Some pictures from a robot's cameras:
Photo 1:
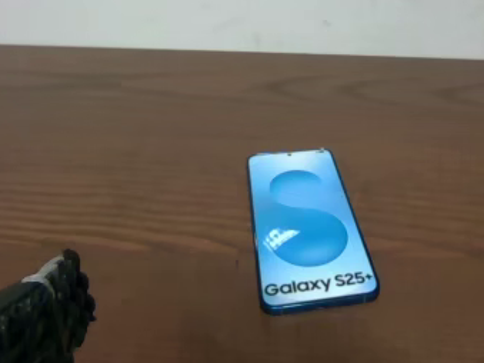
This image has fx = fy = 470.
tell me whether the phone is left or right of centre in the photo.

right

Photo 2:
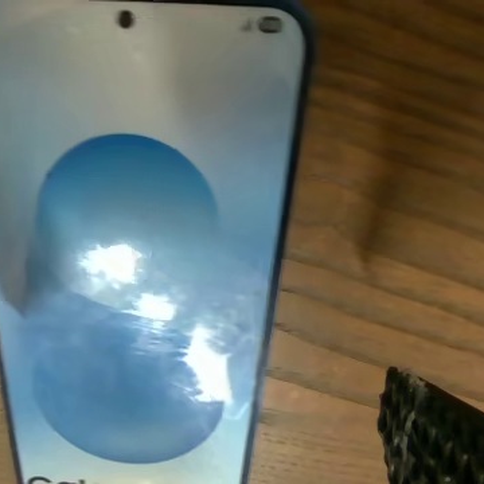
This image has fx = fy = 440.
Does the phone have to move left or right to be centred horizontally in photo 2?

right

